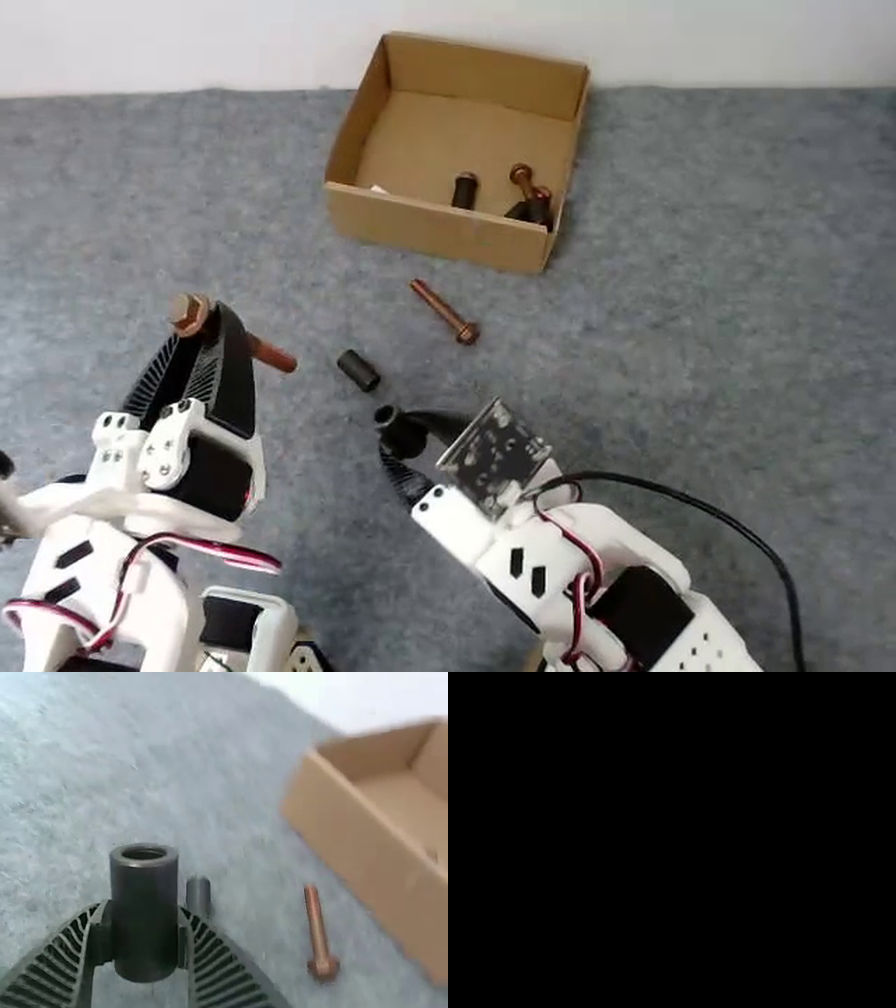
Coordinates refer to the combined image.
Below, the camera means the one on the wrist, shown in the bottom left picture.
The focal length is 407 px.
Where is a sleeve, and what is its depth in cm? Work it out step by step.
Location: (142, 886)
Edge pixels: (143, 843), (143, 983)
Size in the image = 983 - 843 = 140 px
Physical size ≈ 4.3 cm
Distance = focal length × physical size / size in the image = 407 × 4.3 / 140 = 12.5 cm
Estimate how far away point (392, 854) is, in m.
0.281
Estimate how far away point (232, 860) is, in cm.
33.0
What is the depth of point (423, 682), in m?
0.402
